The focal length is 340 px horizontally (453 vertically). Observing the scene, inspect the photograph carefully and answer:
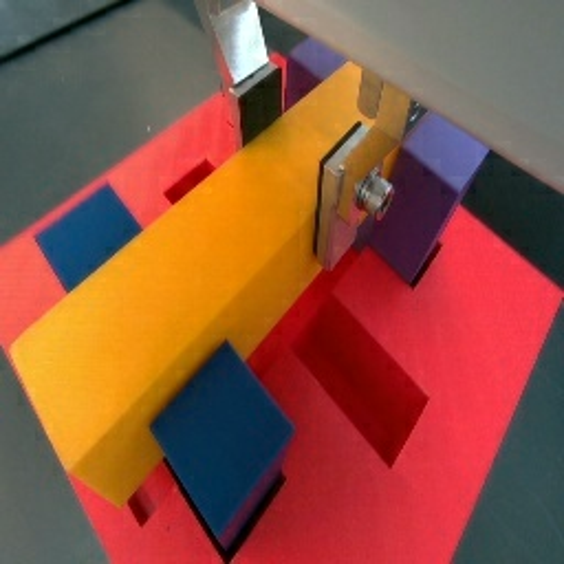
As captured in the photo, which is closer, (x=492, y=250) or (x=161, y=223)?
(x=161, y=223)

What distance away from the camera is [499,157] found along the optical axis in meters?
0.250

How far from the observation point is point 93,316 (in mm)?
97

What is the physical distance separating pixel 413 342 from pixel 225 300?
112mm

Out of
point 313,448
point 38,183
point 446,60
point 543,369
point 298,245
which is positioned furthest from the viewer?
point 38,183

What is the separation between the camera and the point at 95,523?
0.133 meters

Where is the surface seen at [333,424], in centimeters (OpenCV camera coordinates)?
(2.6, 4.8, 15.4)

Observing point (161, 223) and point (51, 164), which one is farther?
point (51, 164)

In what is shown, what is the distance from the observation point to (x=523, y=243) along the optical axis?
0.261 metres

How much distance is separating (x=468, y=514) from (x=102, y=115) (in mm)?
340

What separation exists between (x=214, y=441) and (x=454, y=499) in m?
0.110

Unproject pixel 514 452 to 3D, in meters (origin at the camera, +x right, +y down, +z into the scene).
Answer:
(0.147, 0.079, 0.210)

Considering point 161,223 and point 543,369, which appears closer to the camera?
point 161,223

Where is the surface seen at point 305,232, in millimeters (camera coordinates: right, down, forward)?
(11, -13, 123)

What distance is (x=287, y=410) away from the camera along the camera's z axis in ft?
0.510

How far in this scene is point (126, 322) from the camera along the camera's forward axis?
9.7 cm

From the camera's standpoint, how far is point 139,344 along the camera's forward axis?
0.094 meters

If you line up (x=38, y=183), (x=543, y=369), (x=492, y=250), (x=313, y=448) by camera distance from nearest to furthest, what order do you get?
(x=313, y=448)
(x=492, y=250)
(x=543, y=369)
(x=38, y=183)

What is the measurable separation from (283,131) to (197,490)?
0.103 metres

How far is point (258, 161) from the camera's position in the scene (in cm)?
13.0

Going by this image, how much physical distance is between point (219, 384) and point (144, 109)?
0.272 metres

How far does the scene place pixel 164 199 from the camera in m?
0.201
